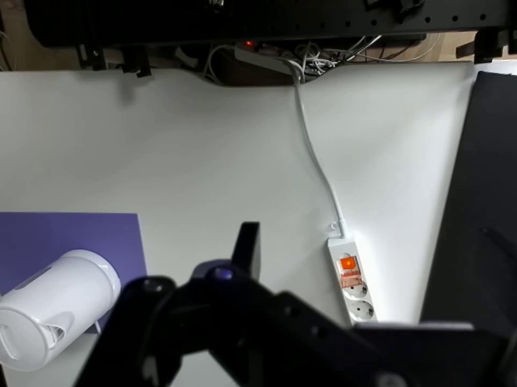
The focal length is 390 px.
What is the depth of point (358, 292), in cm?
65.1
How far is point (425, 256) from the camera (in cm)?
64.9
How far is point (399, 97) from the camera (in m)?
0.585
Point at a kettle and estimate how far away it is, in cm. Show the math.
Pixel: (32, 323)
Edge pixels: (20, 283), (69, 344)
Size in pixels = √((69 − 20)² + (344 − 283)²) = 78 px
Actual size ≈ 12.5 cm
Depth = focal length × actual size / size in pixels = 390 × 12.5 / 78 = 62.5 cm
